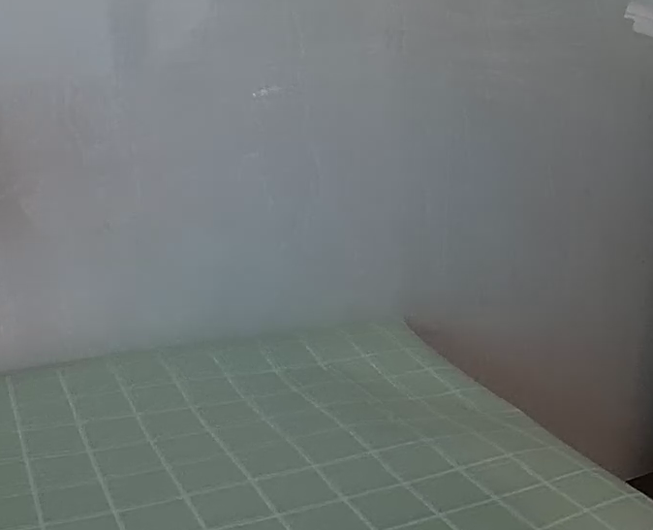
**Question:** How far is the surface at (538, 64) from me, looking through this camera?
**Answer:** around 693 millimeters

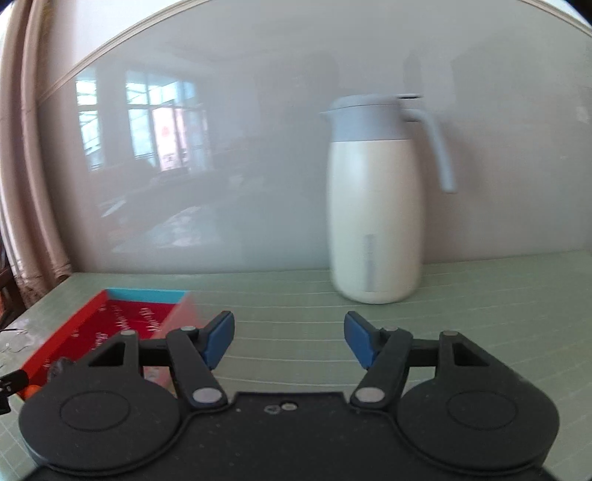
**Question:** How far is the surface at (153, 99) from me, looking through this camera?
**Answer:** around 434 millimeters

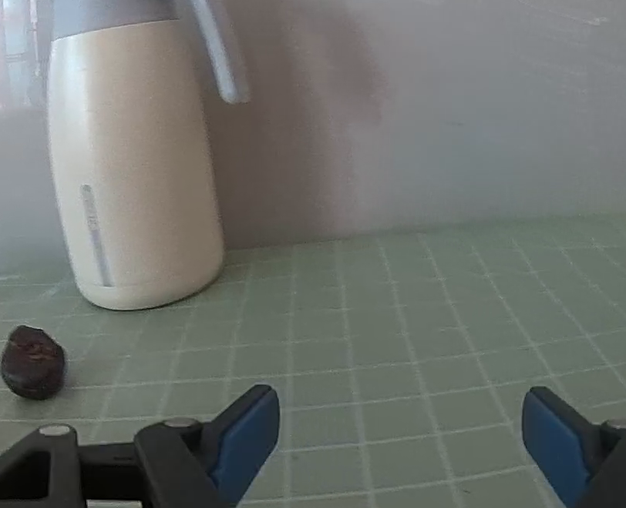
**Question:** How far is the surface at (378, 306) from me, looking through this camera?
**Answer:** around 402 millimeters

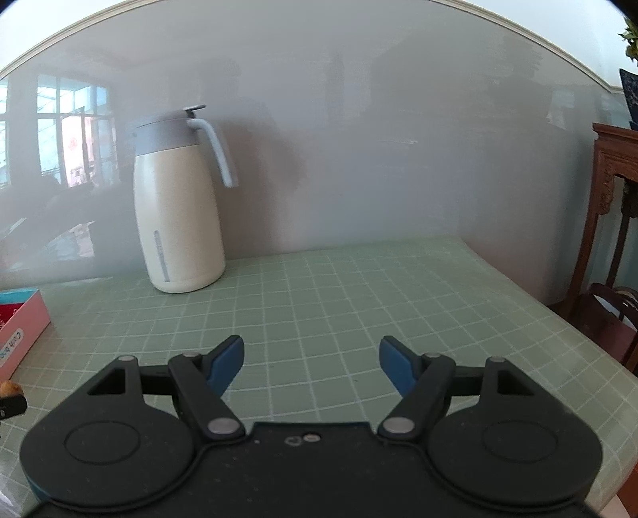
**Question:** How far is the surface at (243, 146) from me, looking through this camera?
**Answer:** around 471 millimeters

